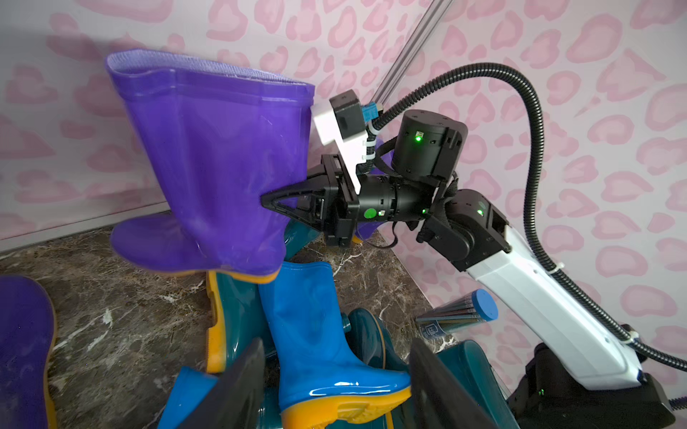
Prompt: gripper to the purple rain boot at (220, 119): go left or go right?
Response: left

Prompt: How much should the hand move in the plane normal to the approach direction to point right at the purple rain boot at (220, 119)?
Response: 10.3 centimetres to the left / 6.1 centimetres up

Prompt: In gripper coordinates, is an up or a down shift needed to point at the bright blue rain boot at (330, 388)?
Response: down

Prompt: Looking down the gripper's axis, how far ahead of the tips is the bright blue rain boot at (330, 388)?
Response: 14.1 centimetres

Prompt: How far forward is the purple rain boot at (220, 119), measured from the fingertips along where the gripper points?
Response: 16.6 centimetres

